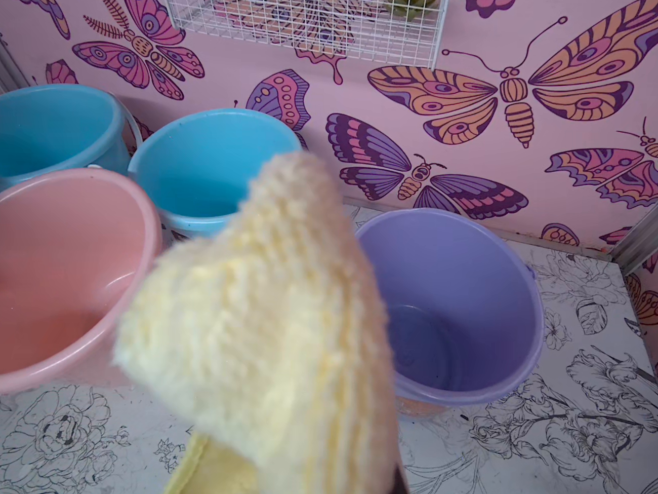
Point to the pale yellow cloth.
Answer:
[269, 316]

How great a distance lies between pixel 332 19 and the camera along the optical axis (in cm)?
47.0

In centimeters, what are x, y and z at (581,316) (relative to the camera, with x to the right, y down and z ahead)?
(39.6, 10.2, 51.6)

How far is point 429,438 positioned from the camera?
42.5cm

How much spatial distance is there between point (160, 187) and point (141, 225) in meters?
0.102

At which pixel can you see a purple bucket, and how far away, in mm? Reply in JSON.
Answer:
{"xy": [458, 297], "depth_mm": 449}

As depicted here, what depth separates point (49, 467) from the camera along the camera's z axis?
0.413 metres

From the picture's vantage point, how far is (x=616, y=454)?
41.1 centimetres

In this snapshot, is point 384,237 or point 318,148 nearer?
point 384,237

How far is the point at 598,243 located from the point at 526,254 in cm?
14.3

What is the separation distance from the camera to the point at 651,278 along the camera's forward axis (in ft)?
1.782

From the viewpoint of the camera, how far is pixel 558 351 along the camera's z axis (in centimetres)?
48.6

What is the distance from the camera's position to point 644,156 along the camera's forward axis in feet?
1.551

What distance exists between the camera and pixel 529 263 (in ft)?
1.880

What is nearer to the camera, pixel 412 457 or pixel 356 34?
pixel 412 457

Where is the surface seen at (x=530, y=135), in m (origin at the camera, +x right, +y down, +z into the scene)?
(0.308, -0.159, 0.500)

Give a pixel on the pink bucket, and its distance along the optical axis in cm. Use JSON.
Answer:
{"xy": [43, 275], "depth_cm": 41.2}

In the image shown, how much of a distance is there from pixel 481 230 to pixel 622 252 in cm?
39.5

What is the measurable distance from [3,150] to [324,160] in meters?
0.487

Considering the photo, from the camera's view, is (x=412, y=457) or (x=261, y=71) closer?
(x=412, y=457)
